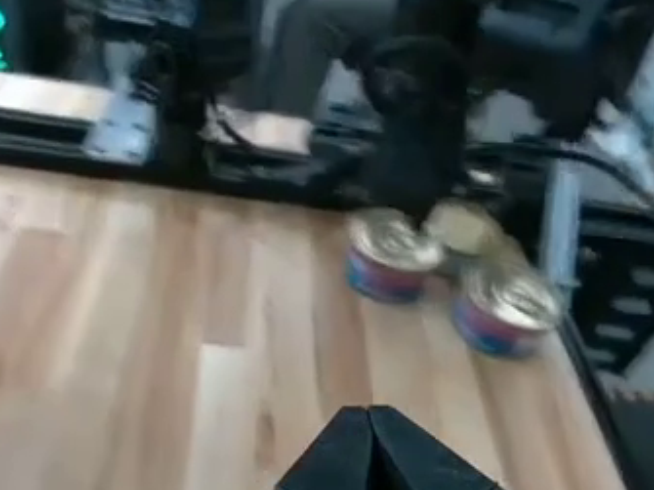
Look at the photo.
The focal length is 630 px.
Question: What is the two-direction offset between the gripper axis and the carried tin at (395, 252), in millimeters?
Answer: 58 to the right / 70 down

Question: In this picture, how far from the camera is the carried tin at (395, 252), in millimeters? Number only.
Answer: 545

